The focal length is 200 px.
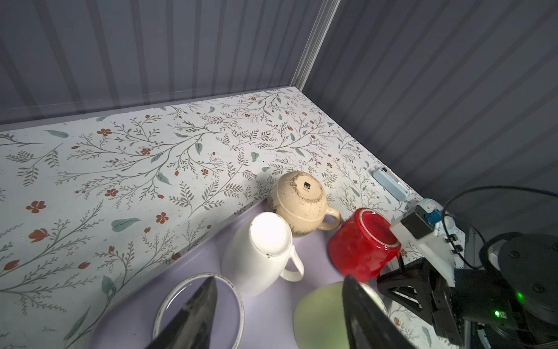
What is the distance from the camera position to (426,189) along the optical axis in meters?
0.622

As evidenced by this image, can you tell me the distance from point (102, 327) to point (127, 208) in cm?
13.8

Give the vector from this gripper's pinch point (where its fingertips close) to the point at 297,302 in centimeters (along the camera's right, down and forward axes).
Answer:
(2.7, 12.5, 19.5)

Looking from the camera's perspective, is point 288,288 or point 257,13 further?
point 257,13

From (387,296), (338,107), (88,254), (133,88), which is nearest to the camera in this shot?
(88,254)

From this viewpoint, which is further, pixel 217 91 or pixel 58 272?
pixel 217 91

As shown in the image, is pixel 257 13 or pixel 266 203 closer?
pixel 266 203

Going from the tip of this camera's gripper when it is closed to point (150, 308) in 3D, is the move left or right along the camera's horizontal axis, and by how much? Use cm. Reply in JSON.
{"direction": "left", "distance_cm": 14.9}

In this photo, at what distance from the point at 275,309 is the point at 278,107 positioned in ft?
1.673

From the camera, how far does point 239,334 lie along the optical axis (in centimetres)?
17.4

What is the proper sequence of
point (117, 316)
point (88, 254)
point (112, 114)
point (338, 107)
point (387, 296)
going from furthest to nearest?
point (338, 107) → point (112, 114) → point (387, 296) → point (88, 254) → point (117, 316)

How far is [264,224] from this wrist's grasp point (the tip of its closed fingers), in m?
0.137

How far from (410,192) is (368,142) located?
206 mm

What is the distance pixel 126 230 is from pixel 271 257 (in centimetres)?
21.0

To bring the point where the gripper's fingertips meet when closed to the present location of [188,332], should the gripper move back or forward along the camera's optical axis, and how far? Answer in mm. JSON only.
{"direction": "back", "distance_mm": 29}

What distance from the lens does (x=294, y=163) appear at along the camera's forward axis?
48.2 cm

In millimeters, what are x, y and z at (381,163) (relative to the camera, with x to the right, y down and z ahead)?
(331, -35, 634)

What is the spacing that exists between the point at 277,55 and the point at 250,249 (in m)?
0.609

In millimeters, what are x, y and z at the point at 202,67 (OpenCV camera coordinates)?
(-192, -249, 485)

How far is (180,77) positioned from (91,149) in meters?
0.241

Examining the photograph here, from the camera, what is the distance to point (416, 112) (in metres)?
0.574

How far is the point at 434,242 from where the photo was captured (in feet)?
0.844

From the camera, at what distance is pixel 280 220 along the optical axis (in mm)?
242

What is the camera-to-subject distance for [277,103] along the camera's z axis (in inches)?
24.74

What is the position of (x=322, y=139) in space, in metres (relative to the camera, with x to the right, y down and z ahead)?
(0.132, -0.100, 0.597)

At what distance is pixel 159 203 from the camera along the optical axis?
30.7 centimetres

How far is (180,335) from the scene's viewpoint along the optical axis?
6.2 centimetres
